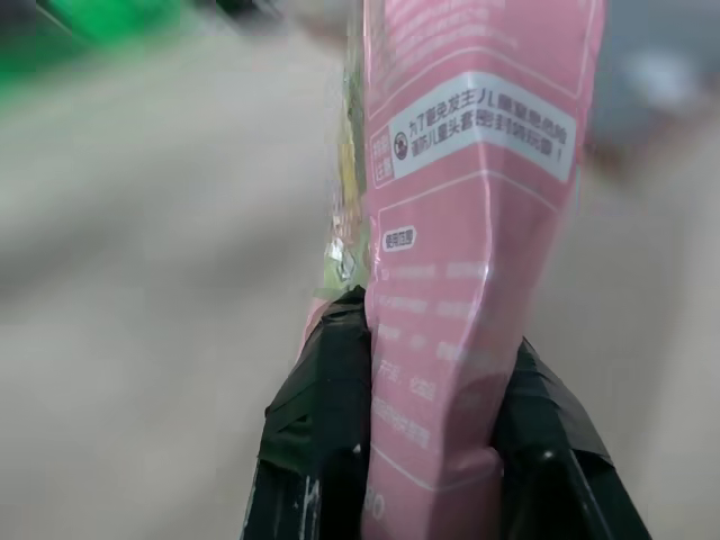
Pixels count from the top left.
1. what depth is the point at 403,309 at
Answer in centimeters.
That's 5.9 cm.
2. Is the gap between the camera and the point at 276,397 smaller than 3 cm? Return a boolean.
False
3. How long would a straight line from the carton at pixel 449,225 to the point at 360,344 be? Answer in centimeters.
2.3 cm
4. How far does the point at 433,38 lie from the point of view of this shot? Answer in centimeters.
5.7 cm or so.
5. Report the depth value at the carton at pixel 449,225. Answer in centimeters.
About 5.5 cm.
6. depth from camera for the point at 406,164
Answer in centimeters.
It's 6.0 cm away.
7. Give me the range from the camera to the point at 360,344. Answer in centimeters.
Maybe 6.7 cm.
